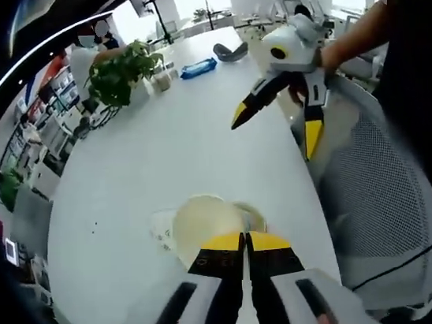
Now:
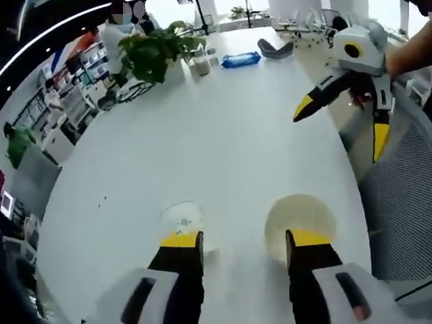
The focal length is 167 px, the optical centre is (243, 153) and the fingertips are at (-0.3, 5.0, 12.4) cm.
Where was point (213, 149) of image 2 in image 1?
[178, 163]
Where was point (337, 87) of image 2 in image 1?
[272, 88]
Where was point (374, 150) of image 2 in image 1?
[307, 147]
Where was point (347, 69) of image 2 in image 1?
[279, 70]
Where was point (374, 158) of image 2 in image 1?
[307, 156]
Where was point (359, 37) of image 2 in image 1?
[284, 38]
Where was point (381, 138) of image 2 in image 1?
[314, 134]
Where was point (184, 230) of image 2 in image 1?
[168, 243]
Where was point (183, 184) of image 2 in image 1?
[158, 200]
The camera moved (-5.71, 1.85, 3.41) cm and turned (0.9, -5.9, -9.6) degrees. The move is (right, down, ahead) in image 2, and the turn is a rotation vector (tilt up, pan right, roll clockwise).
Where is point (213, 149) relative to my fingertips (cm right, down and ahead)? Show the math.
Same point in image 1: (178, 163)
Lens distortion: too large to triangulate
Depth by eye ≈ 37.8 cm
Right of the camera = (x - centre x) * depth / focal length = (213 - 243) * 37.8 / 167 = -6.8 cm
Down from the camera = (y - centre y) * depth / focal length = (149 - 153) * 37.8 / 167 = -0.9 cm
From the fingertips = (right, down, depth) - fingertips = (-6.8, -0.9, 37.8) - (-0.3, 5.0, 12.4) = (-6.5, -5.9, 25.4) cm
Between the fingers? no
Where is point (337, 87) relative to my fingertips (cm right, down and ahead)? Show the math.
Same point in image 1: (272, 88)
Lens distortion: too large to triangulate
Depth by eye ≈ 22.3 cm
Right of the camera ≈ 15.1 cm
Down from the camera ≈ -10.7 cm
From the fingertips = (right, down, depth) - fingertips = (15.1, -10.7, 22.3) - (-0.3, 5.0, 12.4) = (15.4, -15.7, 9.9) cm
Between the fingers? no
